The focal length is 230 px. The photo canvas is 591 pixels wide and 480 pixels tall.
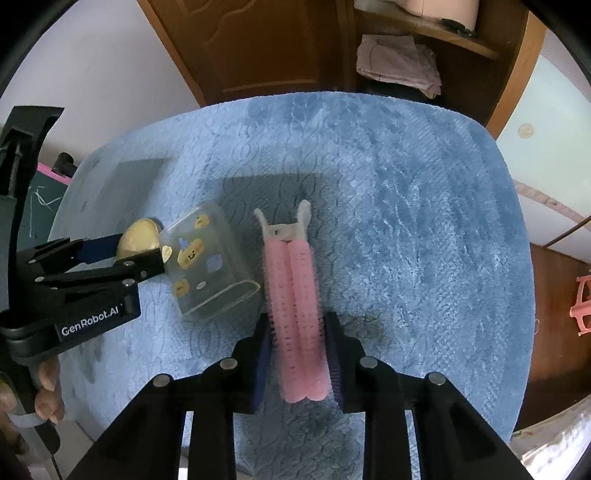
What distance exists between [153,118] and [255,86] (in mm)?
553

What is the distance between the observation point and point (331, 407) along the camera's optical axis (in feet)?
0.357

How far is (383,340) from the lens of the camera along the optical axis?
0.114 metres

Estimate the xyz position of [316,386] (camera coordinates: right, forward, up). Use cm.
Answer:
(0.9, 10.0, -6.2)

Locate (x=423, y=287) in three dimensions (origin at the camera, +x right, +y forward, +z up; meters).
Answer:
(0.072, 0.118, -0.015)

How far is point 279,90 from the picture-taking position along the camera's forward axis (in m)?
0.951

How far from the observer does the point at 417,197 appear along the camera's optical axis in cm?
13.3

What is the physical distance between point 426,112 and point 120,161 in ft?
1.194

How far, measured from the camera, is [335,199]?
0.466 ft

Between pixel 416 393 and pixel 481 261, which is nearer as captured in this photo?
pixel 416 393

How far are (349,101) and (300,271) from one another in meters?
0.168

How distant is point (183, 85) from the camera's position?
33.87 inches

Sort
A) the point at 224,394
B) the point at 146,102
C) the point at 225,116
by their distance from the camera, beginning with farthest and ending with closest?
the point at 146,102 > the point at 225,116 > the point at 224,394

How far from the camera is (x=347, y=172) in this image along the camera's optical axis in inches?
5.76

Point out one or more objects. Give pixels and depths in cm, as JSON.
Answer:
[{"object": "pink hair-roller clip", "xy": [292, 281], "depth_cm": 11.3}, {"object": "mat", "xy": [406, 222], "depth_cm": 13.0}, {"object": "box", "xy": [207, 259], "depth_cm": 11.4}, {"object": "tin", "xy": [139, 236], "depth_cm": 14.6}]

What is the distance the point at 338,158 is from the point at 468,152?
116 millimetres

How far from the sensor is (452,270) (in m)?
0.117

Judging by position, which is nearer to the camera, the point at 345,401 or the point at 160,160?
the point at 345,401
